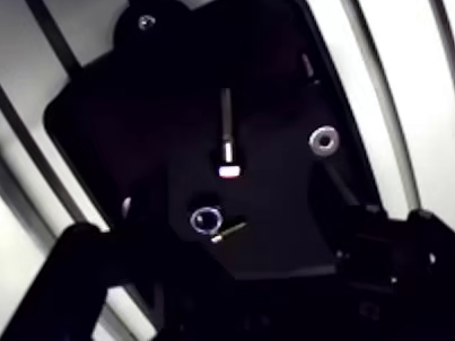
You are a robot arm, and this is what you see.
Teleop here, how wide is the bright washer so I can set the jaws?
Approx. 1.8 cm
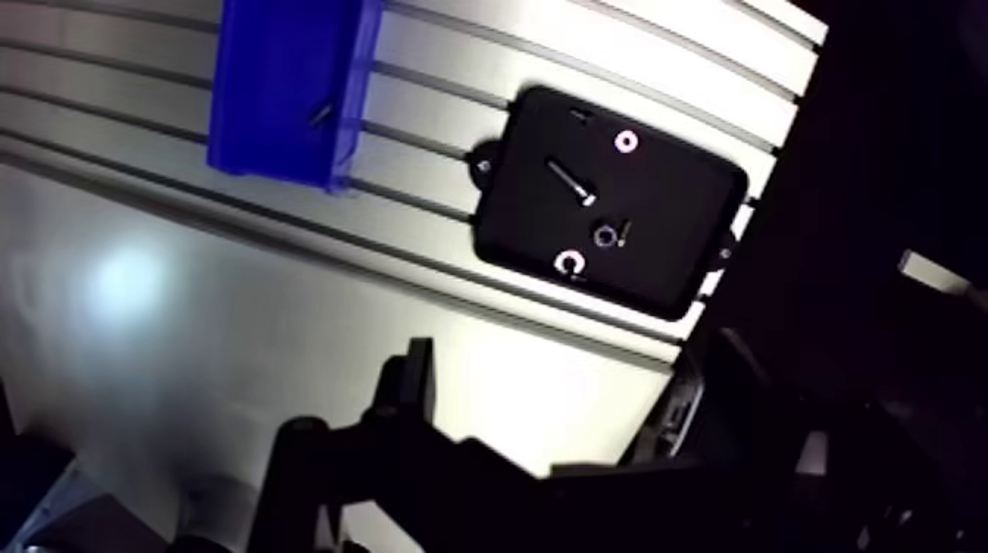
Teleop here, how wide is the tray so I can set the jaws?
Approx. 15.1 cm
